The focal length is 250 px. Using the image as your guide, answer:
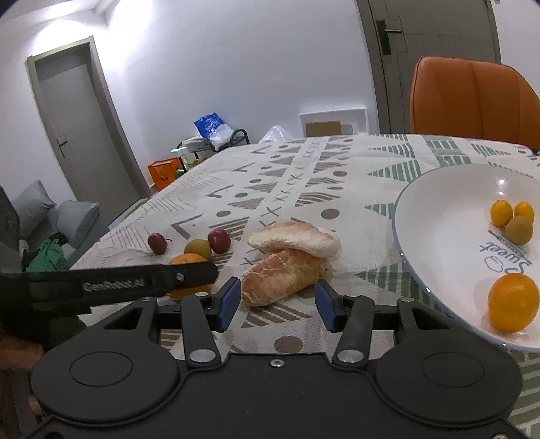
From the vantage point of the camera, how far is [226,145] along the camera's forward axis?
186.2 centimetres

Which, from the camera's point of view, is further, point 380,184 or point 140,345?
point 380,184

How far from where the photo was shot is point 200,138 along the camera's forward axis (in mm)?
1905

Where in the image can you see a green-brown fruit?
(520,230)

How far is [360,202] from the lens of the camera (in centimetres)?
25.4

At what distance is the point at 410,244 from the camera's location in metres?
0.15

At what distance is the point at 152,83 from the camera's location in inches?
75.94

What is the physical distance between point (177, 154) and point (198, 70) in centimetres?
73.2

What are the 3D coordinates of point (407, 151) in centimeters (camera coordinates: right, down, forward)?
(19.4, -10.7, 33.0)

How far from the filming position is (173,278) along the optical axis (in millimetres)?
136

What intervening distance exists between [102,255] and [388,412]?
39.2cm

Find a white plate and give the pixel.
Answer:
[446, 250]

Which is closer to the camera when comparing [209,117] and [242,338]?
[242,338]

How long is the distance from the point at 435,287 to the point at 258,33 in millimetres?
1843

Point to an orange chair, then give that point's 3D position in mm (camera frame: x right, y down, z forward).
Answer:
(472, 101), at (533, -331, 471)

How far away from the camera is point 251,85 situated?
1.65 metres

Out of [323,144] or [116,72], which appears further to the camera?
[116,72]

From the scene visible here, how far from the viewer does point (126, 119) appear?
86.53 inches

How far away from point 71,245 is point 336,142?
1639 millimetres

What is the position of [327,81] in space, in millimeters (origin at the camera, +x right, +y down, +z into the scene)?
(327, -917, 1433)
